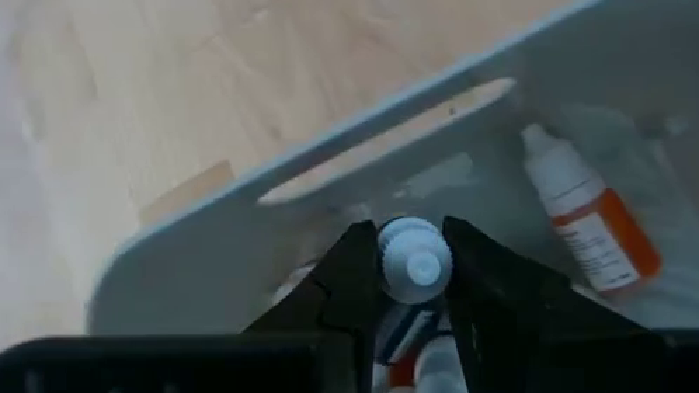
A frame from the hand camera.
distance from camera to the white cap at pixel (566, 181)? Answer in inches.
4.8in
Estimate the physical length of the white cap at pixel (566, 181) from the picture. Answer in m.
0.025m
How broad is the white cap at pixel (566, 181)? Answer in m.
0.014m
